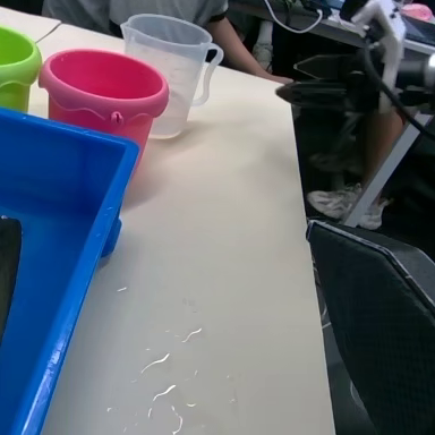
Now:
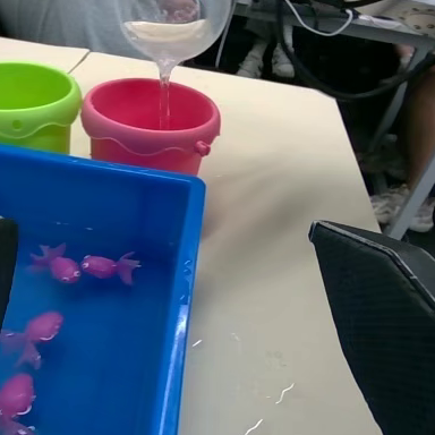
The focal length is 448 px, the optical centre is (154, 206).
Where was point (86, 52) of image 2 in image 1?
[57, 23]
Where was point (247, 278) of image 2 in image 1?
[176, 238]
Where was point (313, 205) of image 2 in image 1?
[250, 183]
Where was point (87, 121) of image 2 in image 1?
[44, 83]
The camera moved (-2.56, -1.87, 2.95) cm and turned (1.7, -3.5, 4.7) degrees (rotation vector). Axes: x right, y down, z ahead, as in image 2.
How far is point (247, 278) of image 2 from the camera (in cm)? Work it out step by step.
In image 1: (176, 238)
Lens distortion: small
Without the rotation = (176, 238) rotated by (-1.7, 3.5, -4.7) degrees = (207, 249)
Parallax in x = 207 - 247 = -40 px
Pixels from centre = 207 - 154 = 53 px
Depth = (focal length × move right - pixels from centre × move ahead) / parallax = (448 × (-2.56) - 53 × 2.95) / (-40) = (-1146.88 - 156.35) / (-40) = -1303.23 / (-40) = 32.6 cm
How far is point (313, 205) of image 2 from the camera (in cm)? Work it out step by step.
In image 1: (250, 183)
Lens distortion: small
Without the rotation = (250, 183) rotated by (-1.7, 3.5, -4.7) degrees = (277, 187)
Parallax in x = 277 - 313 = -36 px
Pixels from centre = 277 - 154 = 123 px
Depth = (focal length × move right - pixels from centre × move ahead) / parallax = (448 × (-2.56) - 123 × 2.95) / (-36) = (-1146.88 - 362.85) / (-36) = -1509.73 / (-36) = 41.9 cm
